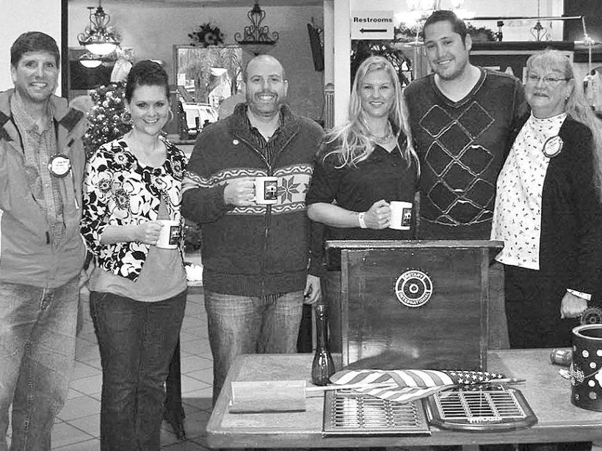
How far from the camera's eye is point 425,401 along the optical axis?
2.34m

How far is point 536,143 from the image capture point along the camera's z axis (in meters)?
3.27

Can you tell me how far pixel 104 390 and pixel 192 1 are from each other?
1352 cm

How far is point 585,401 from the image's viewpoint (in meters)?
2.25

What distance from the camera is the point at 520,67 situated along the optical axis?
9.54 metres

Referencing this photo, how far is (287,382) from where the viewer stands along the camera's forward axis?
93.6 inches

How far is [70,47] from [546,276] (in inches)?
591

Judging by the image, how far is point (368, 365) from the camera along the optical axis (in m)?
2.50

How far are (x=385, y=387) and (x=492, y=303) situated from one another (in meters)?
1.16

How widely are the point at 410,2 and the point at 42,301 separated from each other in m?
10.1

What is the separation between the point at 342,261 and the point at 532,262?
3.40 feet

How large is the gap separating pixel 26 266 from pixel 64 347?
0.40 metres

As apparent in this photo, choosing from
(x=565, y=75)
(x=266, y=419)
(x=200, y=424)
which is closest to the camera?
(x=266, y=419)

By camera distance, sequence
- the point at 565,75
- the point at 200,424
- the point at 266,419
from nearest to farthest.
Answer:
the point at 266,419
the point at 565,75
the point at 200,424

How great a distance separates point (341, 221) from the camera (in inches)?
131

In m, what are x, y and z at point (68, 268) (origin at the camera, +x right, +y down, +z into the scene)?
(-0.85, 0.16, 3.38)

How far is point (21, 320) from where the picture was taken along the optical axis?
3273 mm

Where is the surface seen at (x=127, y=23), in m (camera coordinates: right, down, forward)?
(-3.15, -3.68, 16.87)

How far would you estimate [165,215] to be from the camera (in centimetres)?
334

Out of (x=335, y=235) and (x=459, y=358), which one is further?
(x=335, y=235)

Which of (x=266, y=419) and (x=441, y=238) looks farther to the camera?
(x=441, y=238)

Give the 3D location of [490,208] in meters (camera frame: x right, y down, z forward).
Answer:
(0.71, -0.06, 3.48)

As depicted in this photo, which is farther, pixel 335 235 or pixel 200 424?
pixel 200 424
